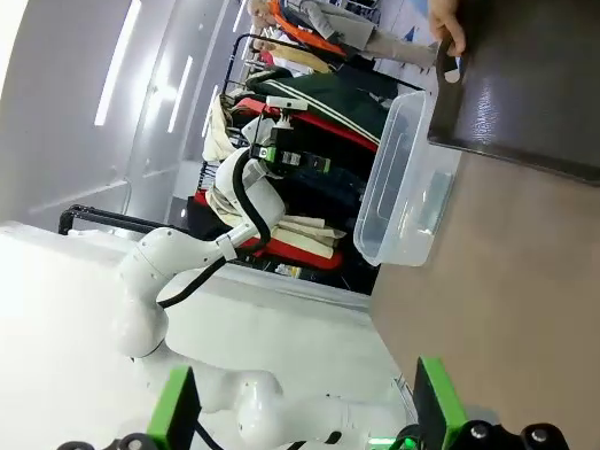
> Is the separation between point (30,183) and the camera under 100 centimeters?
no
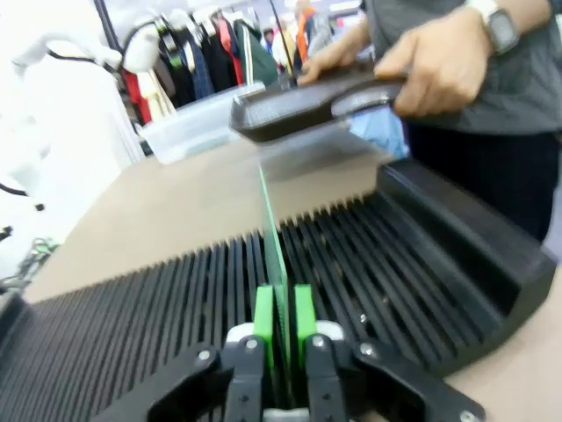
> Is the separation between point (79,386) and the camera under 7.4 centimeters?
no
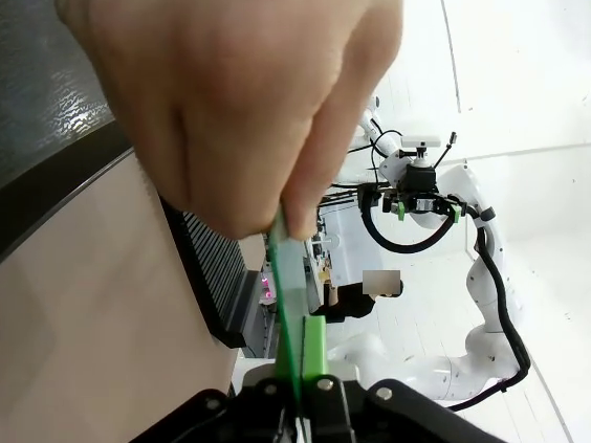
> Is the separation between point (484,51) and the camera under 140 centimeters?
no
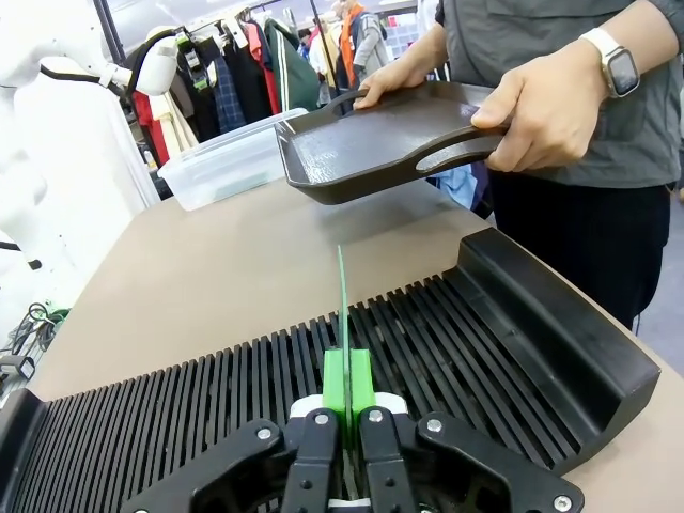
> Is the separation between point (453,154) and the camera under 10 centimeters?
no
